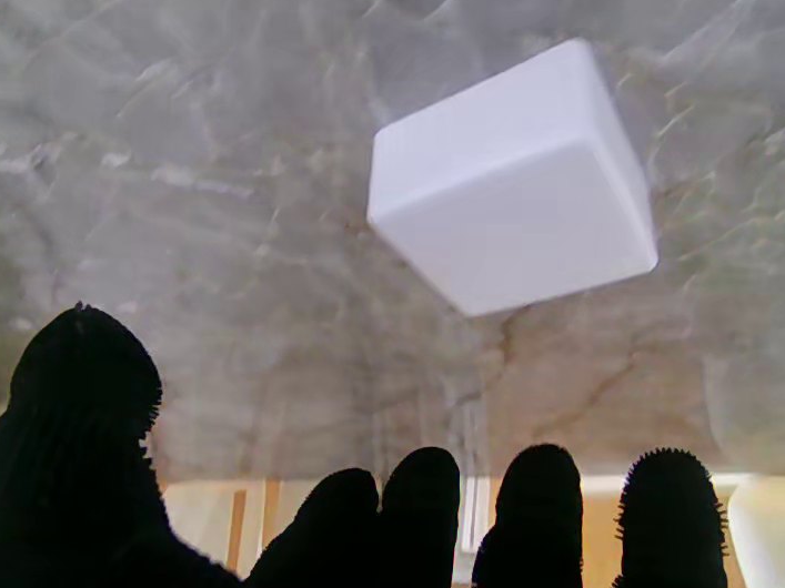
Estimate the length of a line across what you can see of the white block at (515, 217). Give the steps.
Physical size: about 6.2 cm
Opposite edges: (464, 89), (548, 299)
Size in the image = sqrt((548 - 464)^2 + (299 - 89)^2) = 226 px
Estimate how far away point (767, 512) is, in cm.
36.9
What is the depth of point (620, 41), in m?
0.14
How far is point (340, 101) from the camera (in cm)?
15.8
